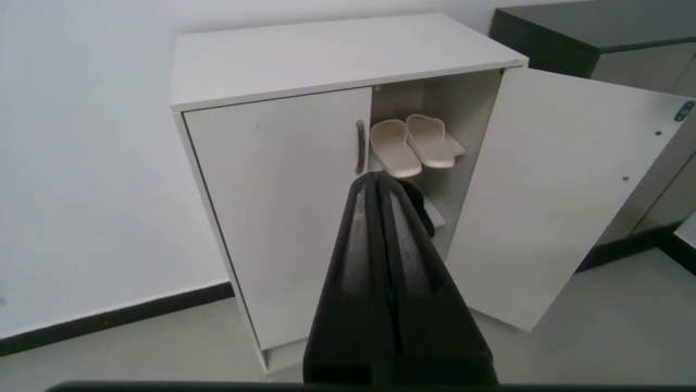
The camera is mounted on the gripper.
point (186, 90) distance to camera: 45.8 cm.
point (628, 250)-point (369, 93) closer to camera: Point (369, 93).
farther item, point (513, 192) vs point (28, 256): Point (28, 256).
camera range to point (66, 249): 88.8 cm.
